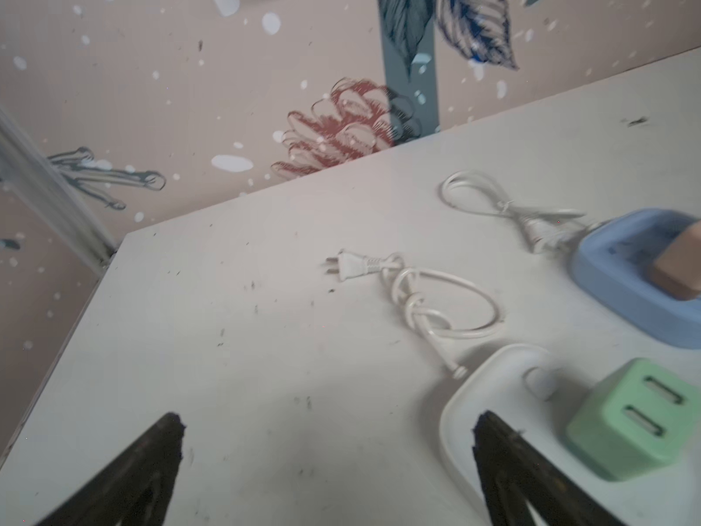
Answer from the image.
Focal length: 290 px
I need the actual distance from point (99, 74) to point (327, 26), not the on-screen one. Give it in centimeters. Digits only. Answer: 32
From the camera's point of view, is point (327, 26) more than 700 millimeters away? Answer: No
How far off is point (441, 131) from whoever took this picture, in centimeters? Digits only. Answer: 55
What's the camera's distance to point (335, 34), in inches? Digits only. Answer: 17
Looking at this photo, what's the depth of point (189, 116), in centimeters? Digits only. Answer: 43
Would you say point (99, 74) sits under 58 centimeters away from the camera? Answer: Yes
